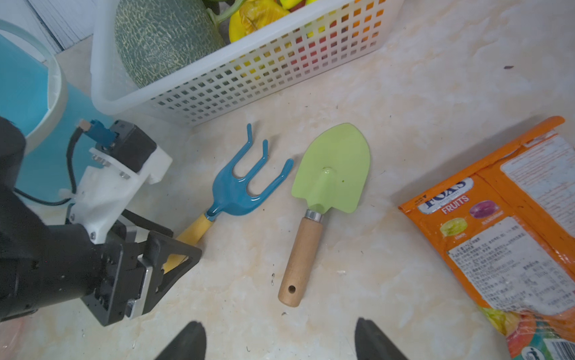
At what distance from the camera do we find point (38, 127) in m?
0.232

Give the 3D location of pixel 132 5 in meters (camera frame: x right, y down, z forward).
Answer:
(-0.144, -0.151, 0.214)

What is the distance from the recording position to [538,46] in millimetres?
227

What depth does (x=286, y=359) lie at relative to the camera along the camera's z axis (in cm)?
20.7

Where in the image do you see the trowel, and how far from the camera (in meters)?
(332,170), 0.234 meters

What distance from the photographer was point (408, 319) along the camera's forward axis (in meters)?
0.191

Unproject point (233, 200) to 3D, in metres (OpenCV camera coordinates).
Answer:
(-0.064, 0.023, 0.263)

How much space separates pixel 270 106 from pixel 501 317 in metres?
0.286

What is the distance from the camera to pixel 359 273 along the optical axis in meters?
0.212

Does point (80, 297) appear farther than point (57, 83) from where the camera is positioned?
No

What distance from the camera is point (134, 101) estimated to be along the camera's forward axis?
0.712ft

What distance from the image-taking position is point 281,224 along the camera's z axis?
24.7 cm

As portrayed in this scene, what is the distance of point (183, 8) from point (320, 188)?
0.210m

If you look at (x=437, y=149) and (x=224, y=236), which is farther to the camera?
(x=224, y=236)

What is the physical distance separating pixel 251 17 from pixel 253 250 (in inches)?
8.27

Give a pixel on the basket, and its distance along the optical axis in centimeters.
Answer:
(259, 72), 24.1 centimeters

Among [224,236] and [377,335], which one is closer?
[377,335]

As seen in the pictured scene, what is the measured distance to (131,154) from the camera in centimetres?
17.6

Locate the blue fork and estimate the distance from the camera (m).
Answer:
(241, 191), 0.265 m

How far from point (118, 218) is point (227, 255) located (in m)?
0.114

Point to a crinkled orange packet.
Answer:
(520, 208)
